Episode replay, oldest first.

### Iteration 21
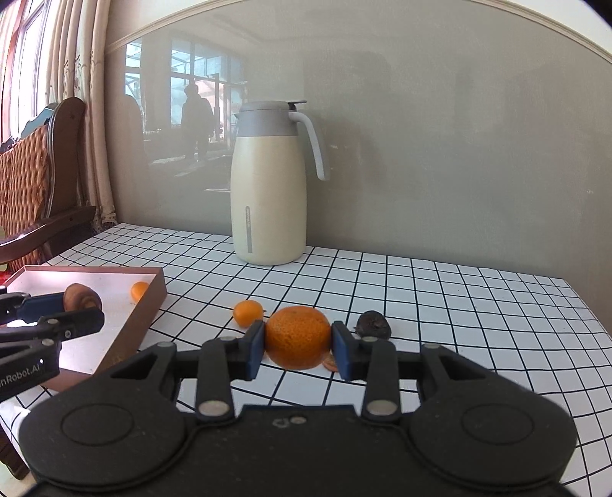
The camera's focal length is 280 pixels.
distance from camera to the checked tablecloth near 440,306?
About 38.0 cm
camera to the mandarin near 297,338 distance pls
About 12.8 cm

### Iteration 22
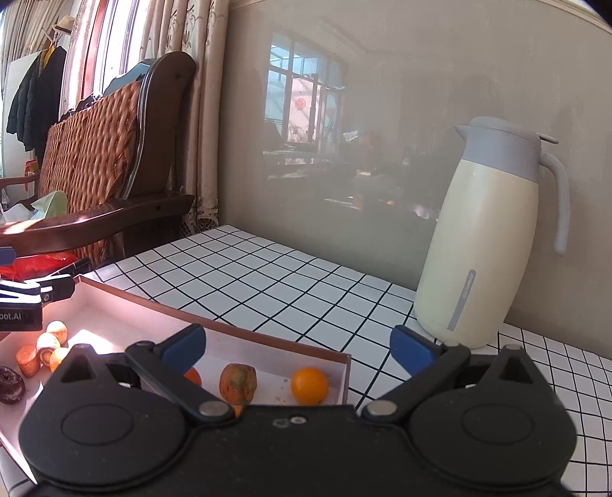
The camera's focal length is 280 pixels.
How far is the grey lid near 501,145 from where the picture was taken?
About 22.7 cm
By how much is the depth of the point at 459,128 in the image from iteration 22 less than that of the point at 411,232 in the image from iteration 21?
24.7 cm
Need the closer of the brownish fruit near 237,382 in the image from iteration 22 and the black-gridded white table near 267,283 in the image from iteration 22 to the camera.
The brownish fruit
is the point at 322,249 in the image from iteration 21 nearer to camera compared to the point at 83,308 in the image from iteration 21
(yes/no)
No
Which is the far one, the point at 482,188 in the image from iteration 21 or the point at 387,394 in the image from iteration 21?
The point at 482,188 in the image from iteration 21
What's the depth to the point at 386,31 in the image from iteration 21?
About 38.7 cm
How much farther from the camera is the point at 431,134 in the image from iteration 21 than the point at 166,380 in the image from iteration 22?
38.1 cm
